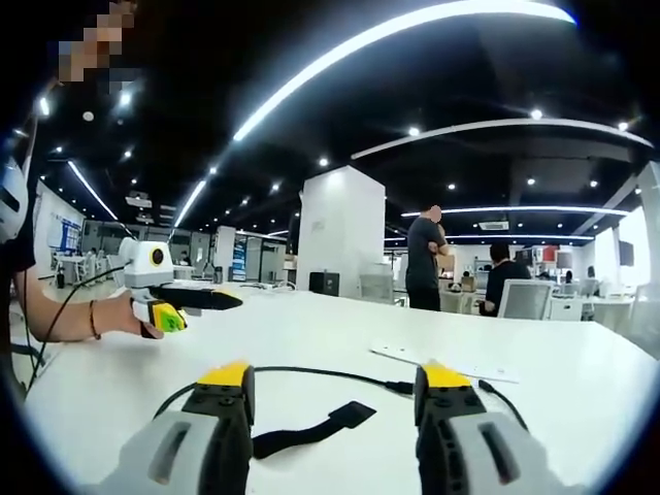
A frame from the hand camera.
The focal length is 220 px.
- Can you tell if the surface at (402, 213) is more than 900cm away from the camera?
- No.
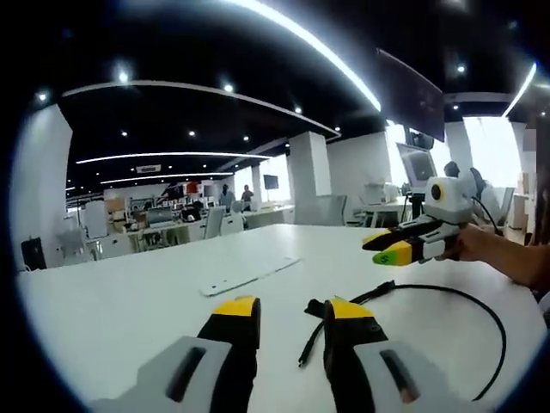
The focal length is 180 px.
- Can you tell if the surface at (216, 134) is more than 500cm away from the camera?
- No.
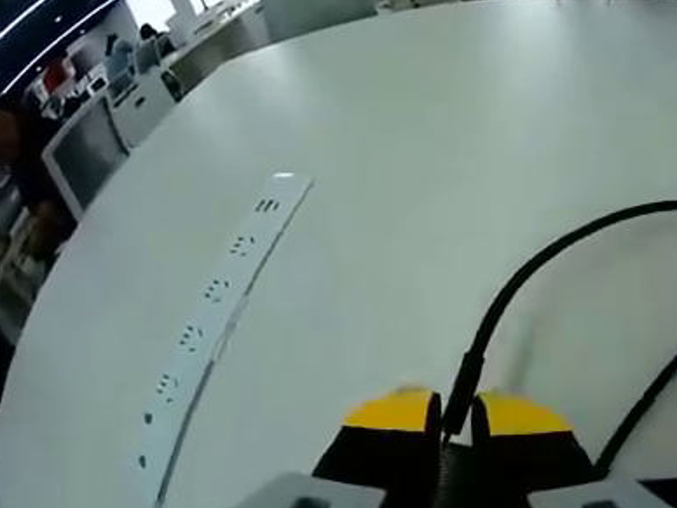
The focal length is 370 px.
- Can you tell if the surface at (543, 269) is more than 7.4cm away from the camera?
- Yes.
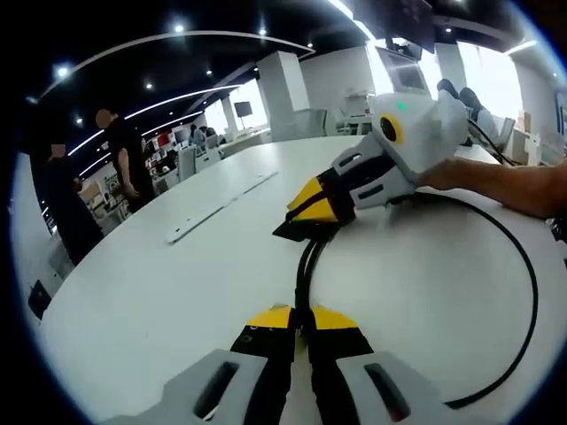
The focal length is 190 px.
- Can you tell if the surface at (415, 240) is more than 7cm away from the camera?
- Yes.
